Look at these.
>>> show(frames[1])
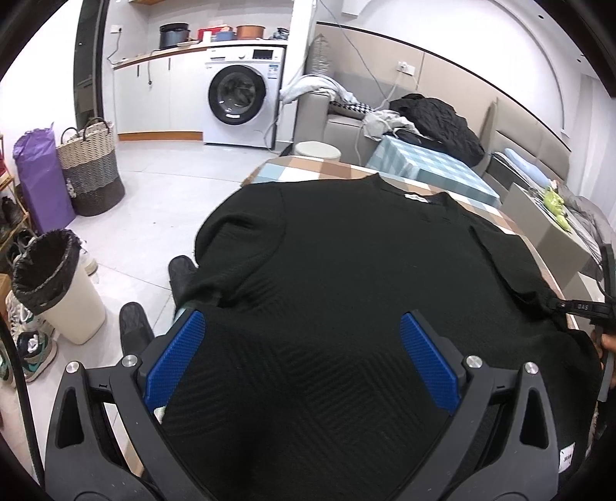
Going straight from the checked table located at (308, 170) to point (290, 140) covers 1.36 metres.
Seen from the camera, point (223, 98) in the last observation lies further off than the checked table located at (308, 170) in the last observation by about 1.13 metres.
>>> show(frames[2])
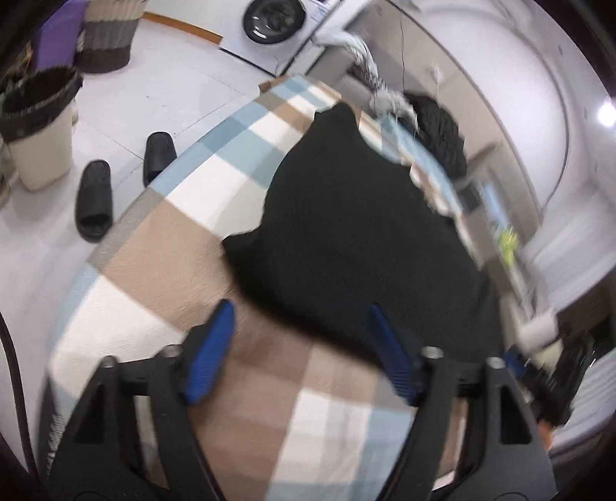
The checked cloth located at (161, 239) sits 0.13 metres from the camera.
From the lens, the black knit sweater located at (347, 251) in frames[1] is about 0.29 metres away.
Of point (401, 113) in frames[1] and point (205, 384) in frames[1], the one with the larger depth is point (401, 113) in frames[1].
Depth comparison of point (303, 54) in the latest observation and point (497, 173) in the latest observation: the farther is point (497, 173) in the latest observation.
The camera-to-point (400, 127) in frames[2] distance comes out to 1.35 metres.
